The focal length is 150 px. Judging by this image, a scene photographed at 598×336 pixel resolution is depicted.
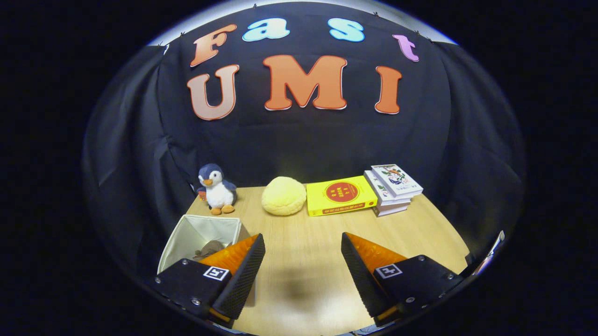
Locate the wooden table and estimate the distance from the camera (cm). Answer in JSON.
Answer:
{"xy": [303, 233], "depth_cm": 47.6}

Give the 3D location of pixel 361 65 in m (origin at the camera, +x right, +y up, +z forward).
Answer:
(0.272, 0.583, 0.495)

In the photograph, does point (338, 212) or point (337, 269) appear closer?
point (337, 269)

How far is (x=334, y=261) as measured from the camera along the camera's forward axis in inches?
14.40

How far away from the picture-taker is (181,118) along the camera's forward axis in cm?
62.6

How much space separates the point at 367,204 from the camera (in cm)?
52.7

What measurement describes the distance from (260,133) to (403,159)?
0.81 meters

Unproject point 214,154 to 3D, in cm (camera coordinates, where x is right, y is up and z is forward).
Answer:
(-50.2, 12.5, 75.4)

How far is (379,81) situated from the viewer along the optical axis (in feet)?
1.75

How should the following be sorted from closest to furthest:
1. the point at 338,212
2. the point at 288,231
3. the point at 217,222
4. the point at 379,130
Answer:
the point at 217,222 → the point at 288,231 → the point at 338,212 → the point at 379,130

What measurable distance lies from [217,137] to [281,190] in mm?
512

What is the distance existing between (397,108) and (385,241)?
69.8 cm

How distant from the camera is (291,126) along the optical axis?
0.67 m

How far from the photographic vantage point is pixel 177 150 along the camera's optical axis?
70.4 cm

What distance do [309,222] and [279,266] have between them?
0.21m

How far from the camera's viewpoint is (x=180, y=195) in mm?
777

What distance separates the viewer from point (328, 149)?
726mm

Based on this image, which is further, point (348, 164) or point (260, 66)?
point (348, 164)
